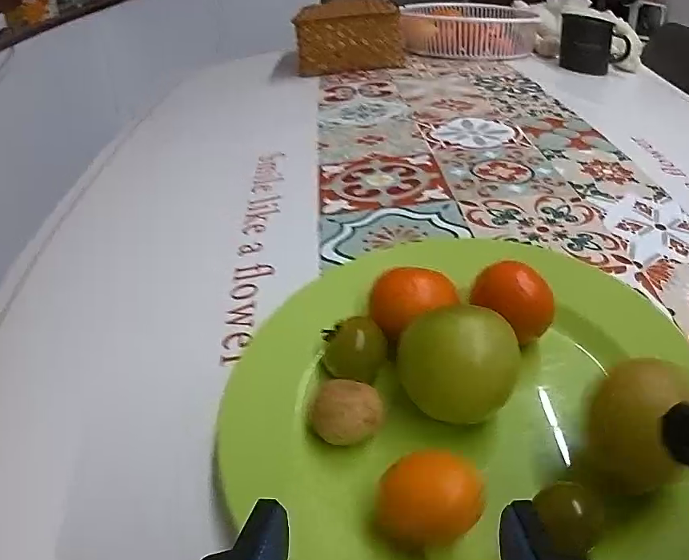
Okay, the spot at pixel (x=314, y=304) versus the green plate seen at (x=288, y=483): which one's closer to the camera?
=> The green plate seen at (x=288, y=483)
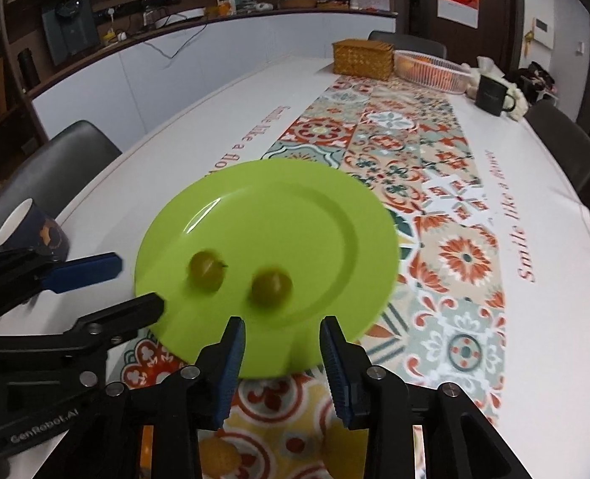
Okay, the spot at pixel (x=291, y=230) versus the spot at pixel (x=200, y=389): which one's closer to the camera?
=> The spot at pixel (x=200, y=389)
